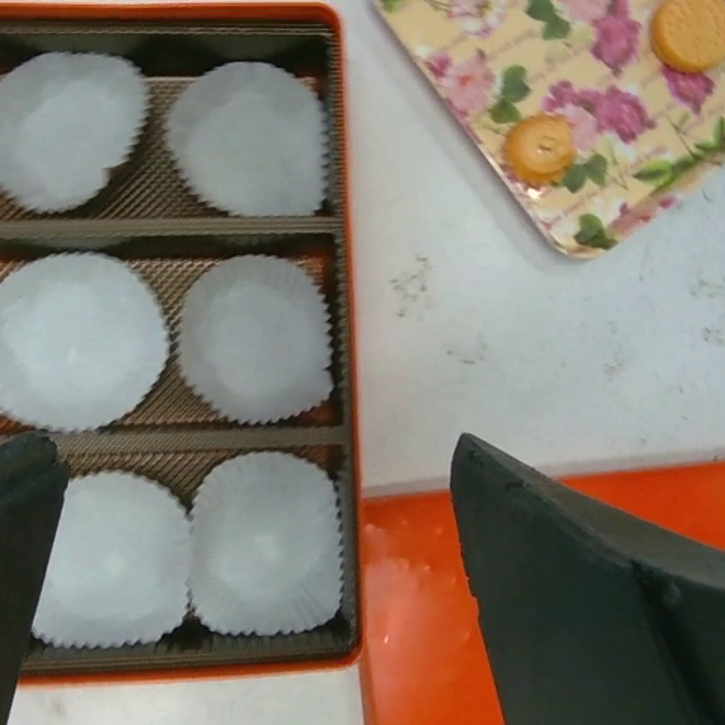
**Tapping the orange cookie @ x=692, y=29 on its right edge sends it which way, toward the centre or away from the centre of the image?**
toward the centre

**Which half of the picture would contain the orange cookie, left or right, after a flip that keeps the top and bottom edges where they are?**
left

